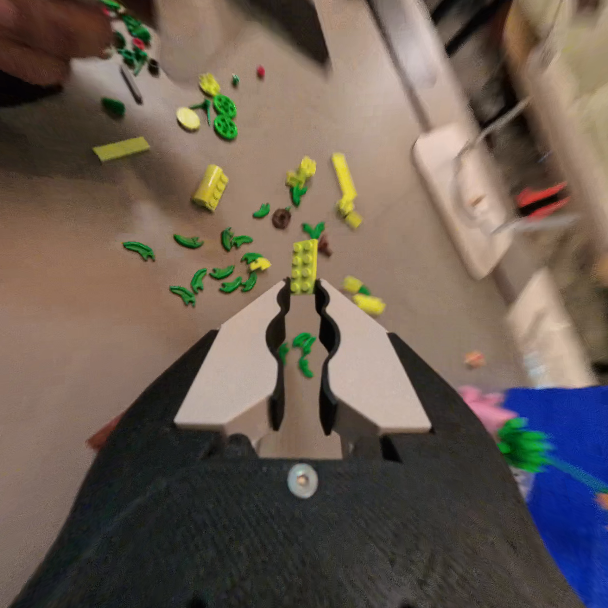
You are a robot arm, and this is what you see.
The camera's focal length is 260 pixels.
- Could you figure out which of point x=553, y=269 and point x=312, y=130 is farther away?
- point x=553, y=269
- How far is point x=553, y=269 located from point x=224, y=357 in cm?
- about 346.6 cm
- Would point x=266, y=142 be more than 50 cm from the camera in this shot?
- no
